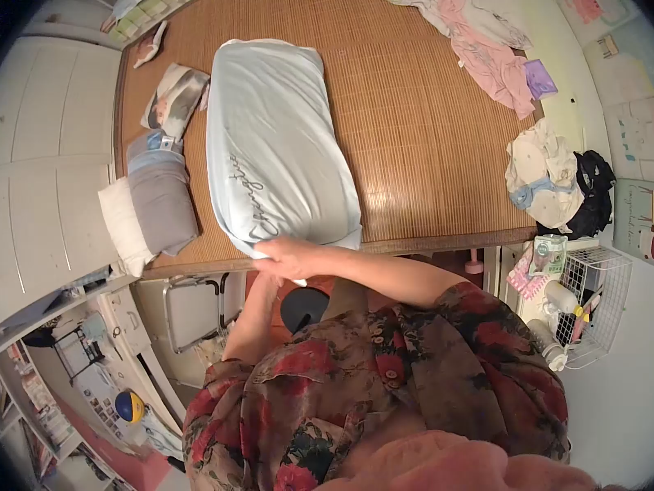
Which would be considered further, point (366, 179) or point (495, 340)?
point (366, 179)

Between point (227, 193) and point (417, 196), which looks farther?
point (417, 196)

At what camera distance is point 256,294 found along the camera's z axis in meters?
0.479

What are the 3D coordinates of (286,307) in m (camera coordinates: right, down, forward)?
(-0.227, 0.339, 1.353)

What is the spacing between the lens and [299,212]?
1.683 ft

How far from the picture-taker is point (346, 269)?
0.363 meters

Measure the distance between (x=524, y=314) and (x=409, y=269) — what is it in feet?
2.247

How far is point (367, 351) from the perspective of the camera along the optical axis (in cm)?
28.9

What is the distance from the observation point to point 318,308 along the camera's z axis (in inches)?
52.71

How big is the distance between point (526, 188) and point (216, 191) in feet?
2.777

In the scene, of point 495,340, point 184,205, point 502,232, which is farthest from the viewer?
point 184,205

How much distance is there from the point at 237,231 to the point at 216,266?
623 mm

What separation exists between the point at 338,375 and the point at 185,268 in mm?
973

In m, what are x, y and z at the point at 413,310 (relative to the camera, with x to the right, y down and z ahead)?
(0.124, 0.093, 0.339)

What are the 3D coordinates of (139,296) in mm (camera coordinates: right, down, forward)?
(-1090, 279, 1142)

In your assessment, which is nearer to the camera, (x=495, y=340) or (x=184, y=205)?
(x=495, y=340)

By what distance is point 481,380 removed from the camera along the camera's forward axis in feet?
0.553

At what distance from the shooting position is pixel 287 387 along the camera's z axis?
0.813 ft

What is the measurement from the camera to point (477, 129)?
0.637 meters

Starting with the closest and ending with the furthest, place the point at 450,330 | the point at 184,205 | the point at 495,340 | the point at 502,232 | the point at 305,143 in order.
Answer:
1. the point at 495,340
2. the point at 450,330
3. the point at 305,143
4. the point at 502,232
5. the point at 184,205

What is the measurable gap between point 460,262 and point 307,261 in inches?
40.21

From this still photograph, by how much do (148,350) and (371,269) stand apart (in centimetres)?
133.2

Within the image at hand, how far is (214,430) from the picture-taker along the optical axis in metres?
0.168
